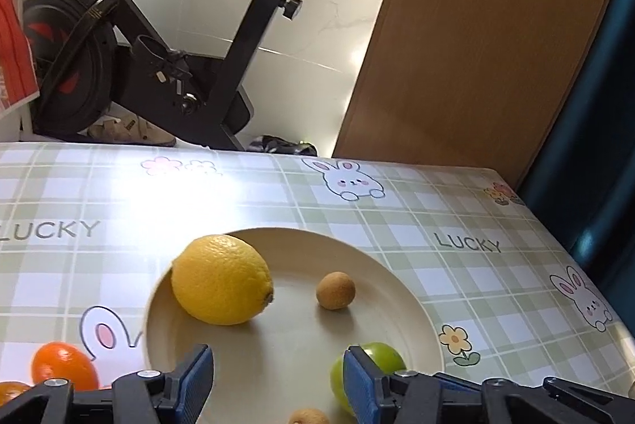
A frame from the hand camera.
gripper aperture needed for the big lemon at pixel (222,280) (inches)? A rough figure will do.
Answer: 2in
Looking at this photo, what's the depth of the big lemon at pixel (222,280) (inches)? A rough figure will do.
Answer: 10in
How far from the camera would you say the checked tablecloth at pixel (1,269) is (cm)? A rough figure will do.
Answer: 26cm
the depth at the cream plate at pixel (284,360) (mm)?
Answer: 264mm
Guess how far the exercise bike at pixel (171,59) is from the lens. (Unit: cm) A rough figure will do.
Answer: 75cm
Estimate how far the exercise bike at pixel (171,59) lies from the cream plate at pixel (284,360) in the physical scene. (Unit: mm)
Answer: 696mm
